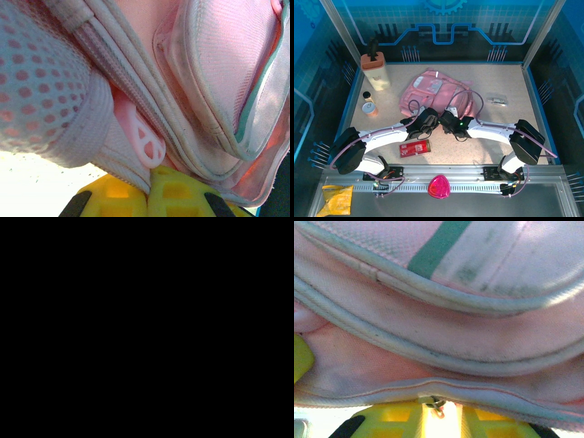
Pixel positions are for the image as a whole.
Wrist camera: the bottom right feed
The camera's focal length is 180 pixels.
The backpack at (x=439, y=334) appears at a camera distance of 6.5 cm.
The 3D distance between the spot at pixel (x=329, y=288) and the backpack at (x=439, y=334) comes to 4.5 cm.
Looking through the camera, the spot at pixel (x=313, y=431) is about 16.2 cm away.
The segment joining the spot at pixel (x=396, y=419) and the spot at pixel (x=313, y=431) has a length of 14.5 cm.
